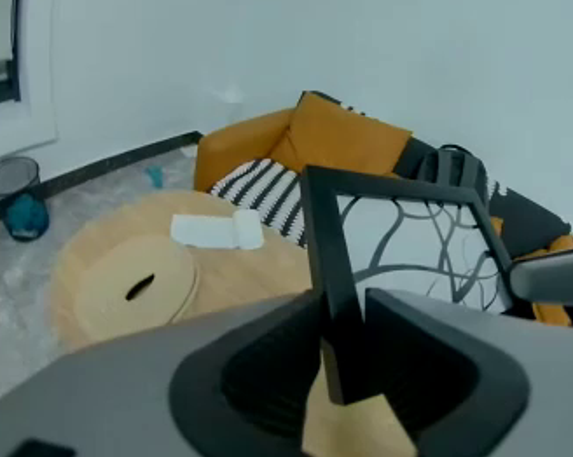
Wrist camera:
the point at (425, 341) distance from viewpoint: 76mm
the point at (278, 68) depth from viewpoint: 1214mm
the point at (278, 168) rearward offset from the point at (280, 208): 158mm
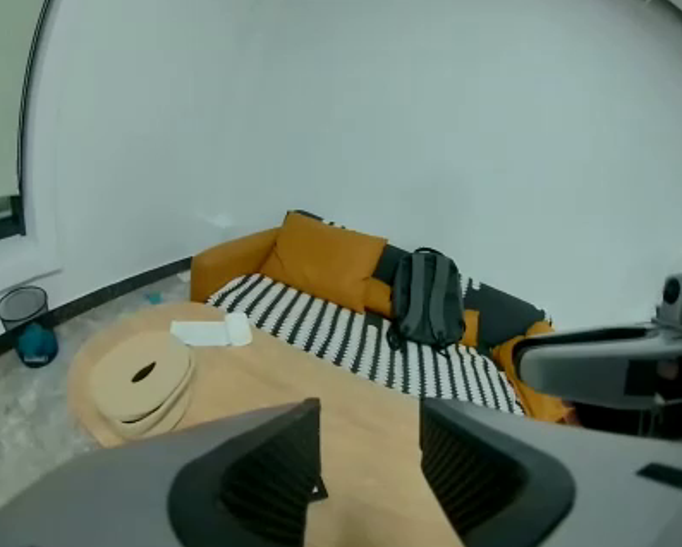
the point at (174, 195) distance from viewpoint: 1337mm
the point at (461, 305) depth from viewpoint: 1093mm
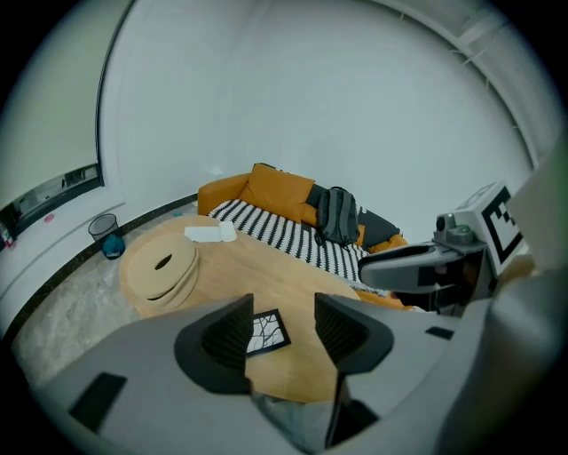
the point at (227, 138) distance from viewpoint: 1152mm
the point at (271, 224) depth from viewpoint: 874mm
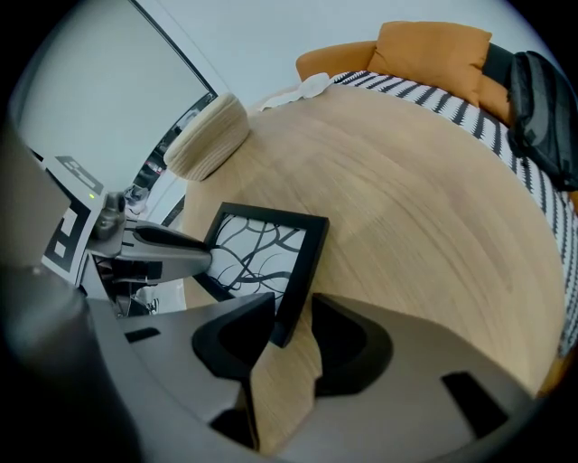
the point at (358, 217) distance from viewpoint: 113mm
the point at (337, 225) depth from viewpoint: 118mm
